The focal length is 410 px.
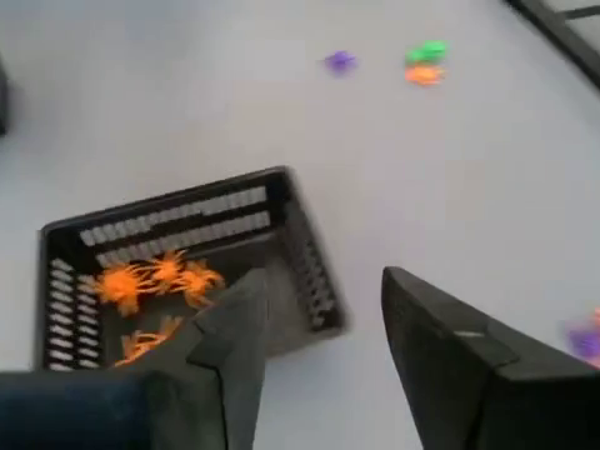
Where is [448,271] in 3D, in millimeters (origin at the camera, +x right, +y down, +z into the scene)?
(98, 31, 273)

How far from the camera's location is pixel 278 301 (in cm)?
25.9

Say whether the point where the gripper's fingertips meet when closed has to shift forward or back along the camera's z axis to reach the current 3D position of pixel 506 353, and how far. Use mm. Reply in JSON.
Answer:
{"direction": "back", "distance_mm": 46}

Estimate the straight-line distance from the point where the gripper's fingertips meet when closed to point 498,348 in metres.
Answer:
0.05

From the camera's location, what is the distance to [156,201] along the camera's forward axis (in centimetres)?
23.4

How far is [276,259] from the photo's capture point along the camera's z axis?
27.3 cm

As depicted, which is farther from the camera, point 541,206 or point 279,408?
point 541,206

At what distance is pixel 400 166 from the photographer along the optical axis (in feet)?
1.05

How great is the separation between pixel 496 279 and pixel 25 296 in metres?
0.31

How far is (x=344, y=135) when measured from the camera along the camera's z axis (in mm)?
336

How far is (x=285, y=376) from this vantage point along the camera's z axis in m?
0.24

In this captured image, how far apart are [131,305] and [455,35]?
1.264ft

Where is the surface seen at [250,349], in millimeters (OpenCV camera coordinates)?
(-10, 25, 81)

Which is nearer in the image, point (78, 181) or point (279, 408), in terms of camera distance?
point (279, 408)

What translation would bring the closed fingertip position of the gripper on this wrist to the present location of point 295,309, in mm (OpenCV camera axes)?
(-9, 35, 147)

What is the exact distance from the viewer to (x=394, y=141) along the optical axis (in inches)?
13.12

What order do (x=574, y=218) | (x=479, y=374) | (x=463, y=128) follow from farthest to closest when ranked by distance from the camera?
1. (x=463, y=128)
2. (x=574, y=218)
3. (x=479, y=374)

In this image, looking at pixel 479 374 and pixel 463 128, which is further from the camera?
pixel 463 128

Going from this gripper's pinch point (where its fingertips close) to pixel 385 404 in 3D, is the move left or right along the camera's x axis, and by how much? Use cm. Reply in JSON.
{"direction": "right", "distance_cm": 4.1}

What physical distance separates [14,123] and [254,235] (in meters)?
0.25

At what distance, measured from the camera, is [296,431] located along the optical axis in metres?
0.22

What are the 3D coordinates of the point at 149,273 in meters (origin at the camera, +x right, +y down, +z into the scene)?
(-0.096, 0.031, 0.256)

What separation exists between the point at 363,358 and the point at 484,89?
266 mm

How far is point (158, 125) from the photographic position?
0.34 meters

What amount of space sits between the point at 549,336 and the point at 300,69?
0.29 meters

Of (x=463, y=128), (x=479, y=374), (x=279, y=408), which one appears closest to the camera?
(x=479, y=374)

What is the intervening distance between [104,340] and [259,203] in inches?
4.96
